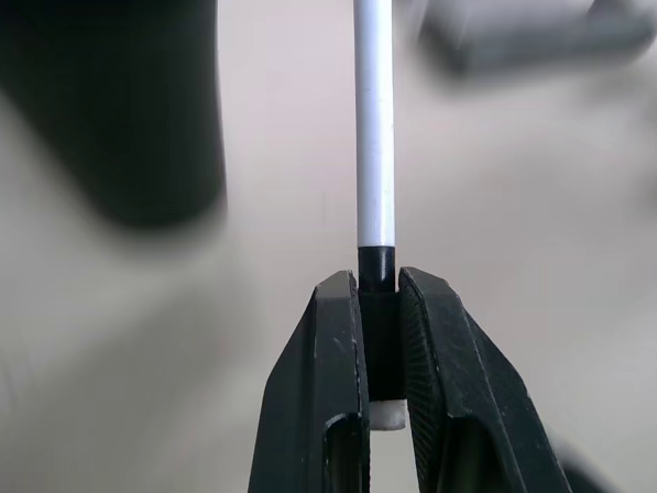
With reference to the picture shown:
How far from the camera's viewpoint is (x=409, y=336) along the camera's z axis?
8.2 cm

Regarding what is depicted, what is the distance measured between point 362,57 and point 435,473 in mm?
87

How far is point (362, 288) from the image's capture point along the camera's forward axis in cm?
9.7

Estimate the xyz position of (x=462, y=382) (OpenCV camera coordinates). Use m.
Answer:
(0.019, 0.020, 0.062)

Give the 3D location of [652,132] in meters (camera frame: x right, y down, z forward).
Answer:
(0.207, -0.073, 0.272)

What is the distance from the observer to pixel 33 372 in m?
0.165

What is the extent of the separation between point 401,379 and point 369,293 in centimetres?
1.9

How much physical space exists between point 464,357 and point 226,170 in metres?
0.182

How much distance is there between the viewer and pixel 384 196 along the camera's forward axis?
0.327ft

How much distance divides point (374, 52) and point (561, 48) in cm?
23.3

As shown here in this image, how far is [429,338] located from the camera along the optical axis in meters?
0.070

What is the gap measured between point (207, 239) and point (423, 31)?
210 mm

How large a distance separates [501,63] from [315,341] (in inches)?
10.03

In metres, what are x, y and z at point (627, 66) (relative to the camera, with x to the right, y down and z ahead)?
(0.214, -0.129, 0.304)

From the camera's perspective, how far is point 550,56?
0.905 feet

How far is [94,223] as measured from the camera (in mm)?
200

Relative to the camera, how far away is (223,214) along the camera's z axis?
210 millimetres

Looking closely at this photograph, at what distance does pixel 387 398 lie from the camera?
8.9 centimetres
